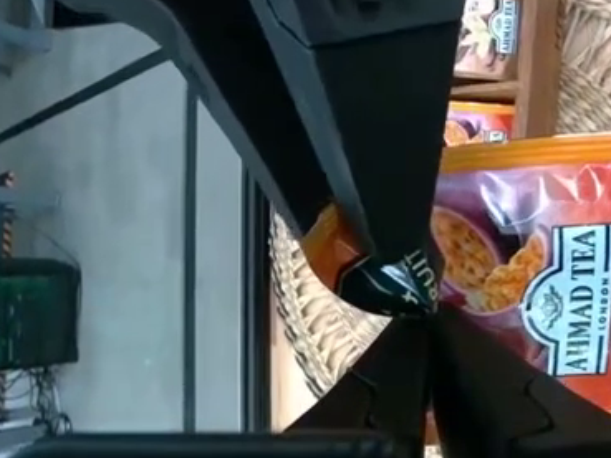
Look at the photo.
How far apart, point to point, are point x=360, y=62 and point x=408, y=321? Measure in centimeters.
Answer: 4.6
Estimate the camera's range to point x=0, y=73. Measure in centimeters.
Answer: 347.9
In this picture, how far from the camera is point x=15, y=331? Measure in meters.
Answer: 2.433
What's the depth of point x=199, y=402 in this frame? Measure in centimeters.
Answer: 195.2
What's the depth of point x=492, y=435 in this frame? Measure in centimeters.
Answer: 6.1
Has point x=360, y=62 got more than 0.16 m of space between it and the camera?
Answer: no
